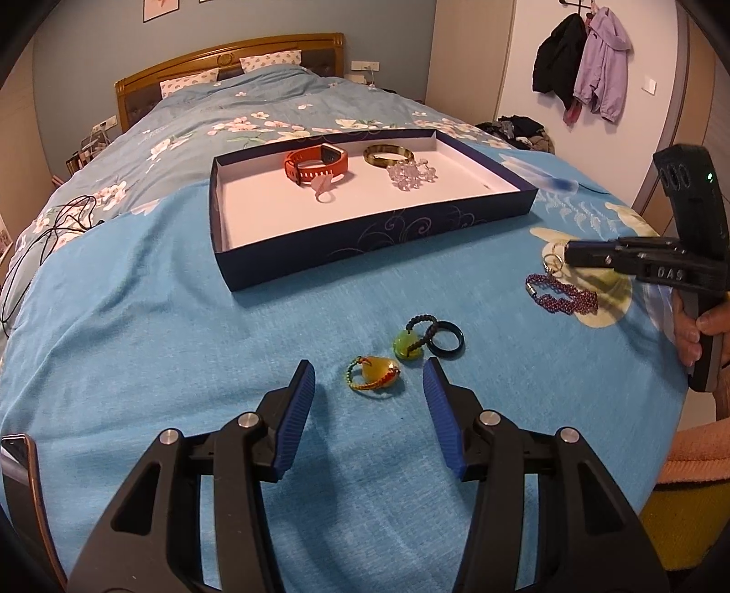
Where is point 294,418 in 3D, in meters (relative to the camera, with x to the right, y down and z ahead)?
(-0.025, 0.042, 0.086)

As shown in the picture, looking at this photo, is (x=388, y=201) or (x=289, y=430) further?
(x=388, y=201)

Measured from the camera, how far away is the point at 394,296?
0.564ft

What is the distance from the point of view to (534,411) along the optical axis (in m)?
0.123

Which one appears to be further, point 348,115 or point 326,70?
point 326,70

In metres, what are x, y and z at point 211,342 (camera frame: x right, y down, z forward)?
(-0.089, 0.028, 0.140)

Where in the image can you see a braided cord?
(375, 373)

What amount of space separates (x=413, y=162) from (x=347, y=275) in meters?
0.192

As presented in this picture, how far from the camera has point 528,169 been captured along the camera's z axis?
1.205 feet

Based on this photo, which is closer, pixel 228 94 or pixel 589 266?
pixel 589 266

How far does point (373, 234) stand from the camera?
7.37 inches

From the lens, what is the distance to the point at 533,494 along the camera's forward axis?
0.091 m

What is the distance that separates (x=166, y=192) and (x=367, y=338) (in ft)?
1.487

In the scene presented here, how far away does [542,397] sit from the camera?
12.8 cm

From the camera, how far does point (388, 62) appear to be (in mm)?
1832

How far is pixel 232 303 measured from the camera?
0.160 metres

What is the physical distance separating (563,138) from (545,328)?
1.790 m

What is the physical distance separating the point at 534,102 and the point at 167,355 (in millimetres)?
2103
